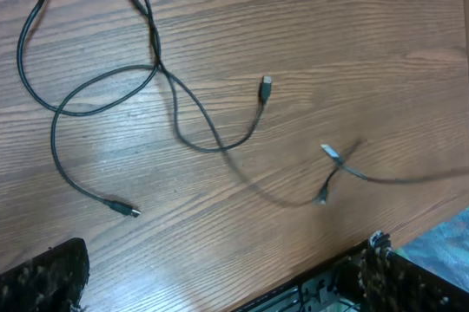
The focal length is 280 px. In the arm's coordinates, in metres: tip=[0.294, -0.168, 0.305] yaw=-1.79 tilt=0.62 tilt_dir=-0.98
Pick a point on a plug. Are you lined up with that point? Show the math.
Plug: pixel (265, 86)
Spot straight below the gripper: (124, 175)
Offset right in the picture ~ 0.219 m
Offset up in the picture ~ 0.141 m
Picture right, in the arm's axes = (cos(yaw), sin(yaw)) = (cos(-1.79), sin(-1.79)) = (-0.217, -0.976)
Picture up, in the arm's axes = (-sin(yaw), cos(yaw)) = (0.976, -0.217)
Move = offset right * picture right + offset up * picture up = 0.219 * (-0.217, -0.976) + 0.141 * (0.976, -0.217) = (0.090, -0.244) m
Goal = tip + move = (0.294, -0.168) + (0.090, -0.244) = (0.384, -0.412) m
Distance to move = sqrt(0.090**2 + (-0.244)**2) = 0.260 m
Lined up (within 0.02 m)? 0.260 >= 0.02, so no
